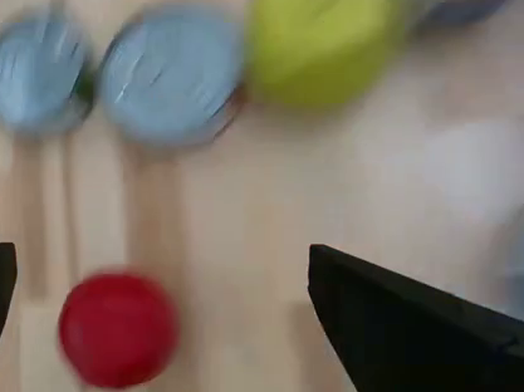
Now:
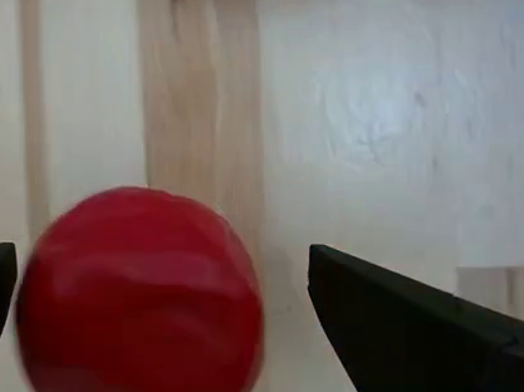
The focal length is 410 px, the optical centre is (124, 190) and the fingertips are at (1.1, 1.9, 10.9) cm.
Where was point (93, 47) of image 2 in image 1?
[100, 195]
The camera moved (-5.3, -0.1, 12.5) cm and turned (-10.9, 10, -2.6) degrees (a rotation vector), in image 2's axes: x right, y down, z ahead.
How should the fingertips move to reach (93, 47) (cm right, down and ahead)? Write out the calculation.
Same point in image 1: (100, 195)
Lens distortion: small
With the camera's turn undone = (100, 195) rotated by (10.9, -10, 2.6) degrees = (27, 112)
Parallax in x = 27 - 93 = -66 px
Pixels from centre = 27 - 124 = -97 px
Depth = (focal length * move right - pixels from centre * move ahead) / parallax = (410 * (-5.3) - (-97) * 12.5) / (-66) = (-2173 - (-1212.5)) / (-66) = -960.5 / (-66) = 14.6 cm
Right of the camera = (x - centre x) * depth / focal length = (93 - 124) * 14.6 / 410 = -1.1 cm
Down from the camera = (y - centre y) * depth / focal length = (47 - 190) * 14.6 / 410 = -5.1 cm
Offset = (right, down, depth) - fingertips = (-1.1, -5.1, 14.6) - (1.1, 1.9, 10.9) = (-2.2, -7.0, 3.7) cm
If I closed now, would that point be between the fingertips? no
